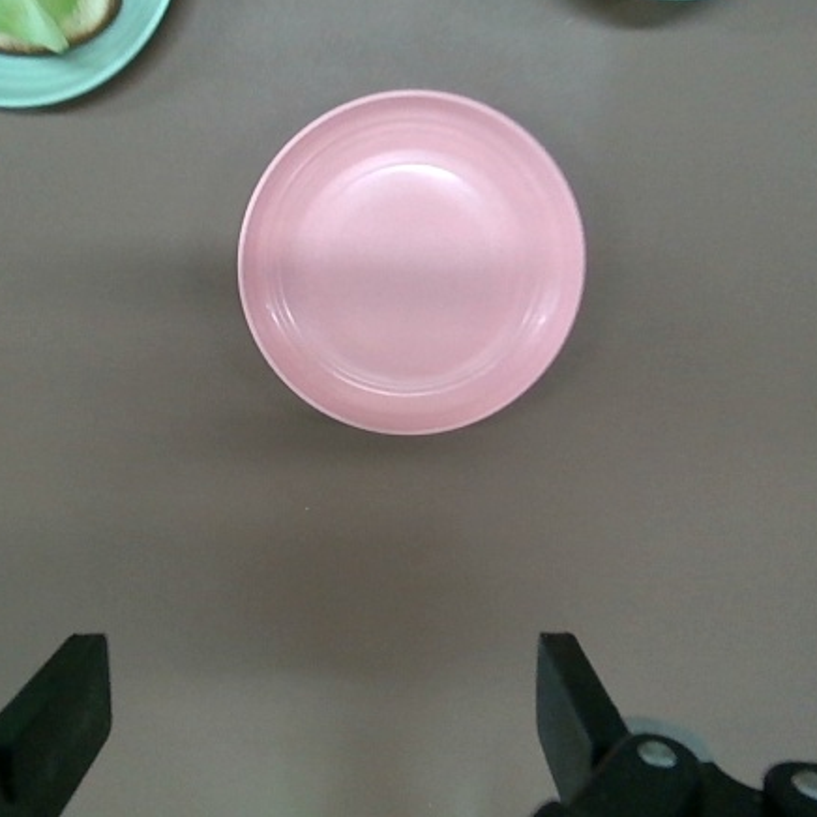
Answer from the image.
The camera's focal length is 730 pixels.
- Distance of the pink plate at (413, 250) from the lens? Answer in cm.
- Close to 42.7 centimeters.
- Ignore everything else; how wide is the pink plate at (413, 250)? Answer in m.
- About 0.195 meters, judging by the image.
